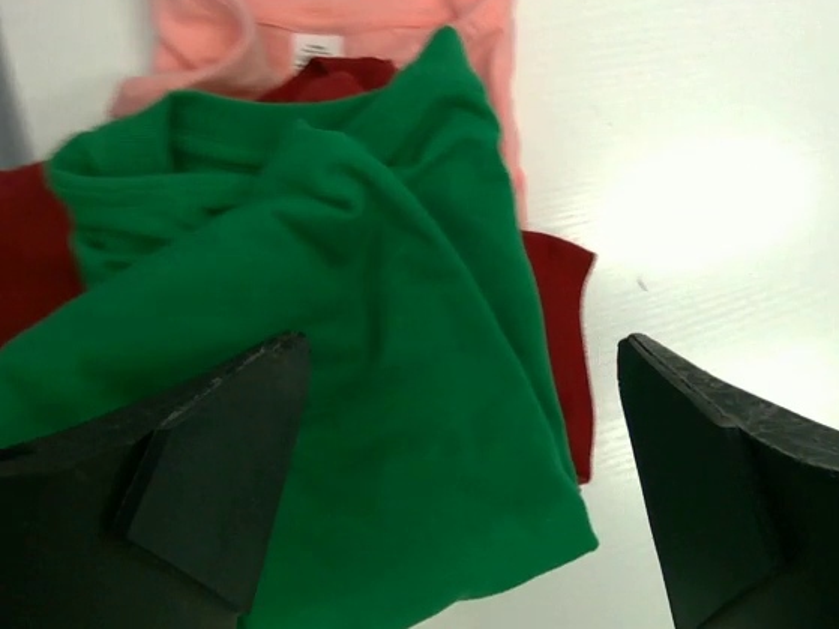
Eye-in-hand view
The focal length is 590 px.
### How far does the pink shirt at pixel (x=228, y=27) lie from the point of view of this shot?
I'd estimate 266 mm.

### The pink shirt sits on which side of the fingers, left or right?
Hmm, left.

